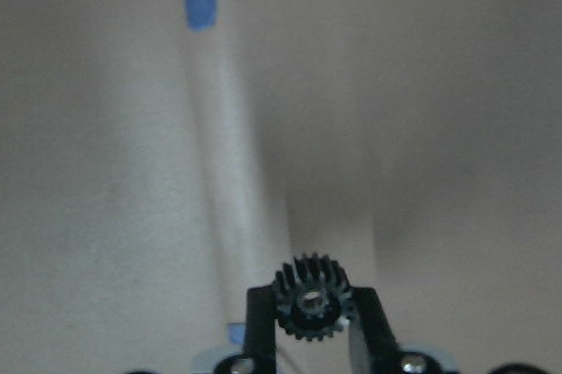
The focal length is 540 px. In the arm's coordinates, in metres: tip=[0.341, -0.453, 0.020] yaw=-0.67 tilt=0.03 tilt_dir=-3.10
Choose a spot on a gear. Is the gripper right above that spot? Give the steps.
Gear: pixel (311, 286)
Where the gripper would land: (311, 321)
Offset right in the image ≈ 0.000 m
Offset up in the image ≈ 0.015 m
Image right, in the arm's axes = (cos(yaw), sin(yaw)) = (cos(-0.67), sin(-0.67)) = (0.784, -0.621)
Image up, in the arm's axes = (-sin(yaw), cos(yaw)) = (0.621, 0.784)
Move = offset right * image right + offset up * image up = 0.000 * (0.784, -0.621) + 0.015 * (0.621, 0.784) = (0.009, 0.012) m
New position = tip + move = (0.341, -0.453) + (0.009, 0.012) = (0.350, -0.441) m
Distance to move = sqrt(0.009^2 + 0.012^2) = 0.015 m
Lined up (within 0.02 m)? 0.015 < 0.02, so yes
